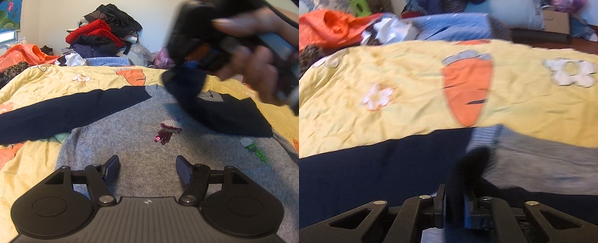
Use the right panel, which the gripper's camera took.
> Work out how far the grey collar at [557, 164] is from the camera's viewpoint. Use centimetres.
21.4 centimetres.
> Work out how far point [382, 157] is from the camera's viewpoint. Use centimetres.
26.8 centimetres.
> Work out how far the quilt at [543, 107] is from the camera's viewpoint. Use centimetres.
27.3 centimetres.
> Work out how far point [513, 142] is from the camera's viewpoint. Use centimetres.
24.7 centimetres.
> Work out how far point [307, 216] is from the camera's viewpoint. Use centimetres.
22.6 centimetres.
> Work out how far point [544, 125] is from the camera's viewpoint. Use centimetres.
25.6 centimetres.
